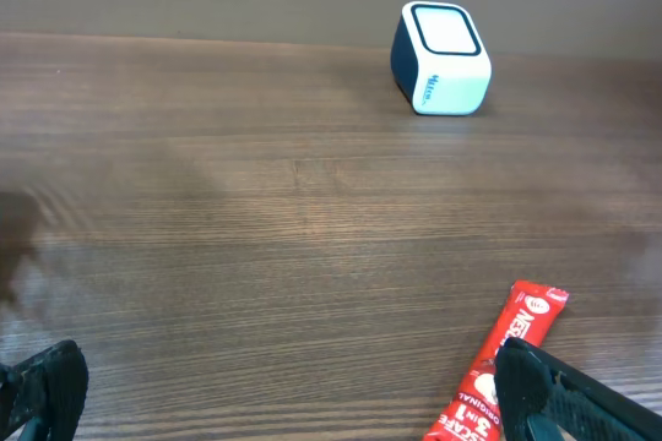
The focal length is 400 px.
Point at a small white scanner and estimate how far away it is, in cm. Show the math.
Position in the image: (440, 61)
Endpoints: (391, 58), (488, 58)
Apparent size = 488 - 391 = 97 px
Actual size: about 11.4 cm
Depth = focal length * actual size / apparent size = 400 * 11.4 / 97 = 47.0 cm
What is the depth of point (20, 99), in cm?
40.5
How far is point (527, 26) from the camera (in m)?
0.607
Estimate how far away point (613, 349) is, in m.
0.265
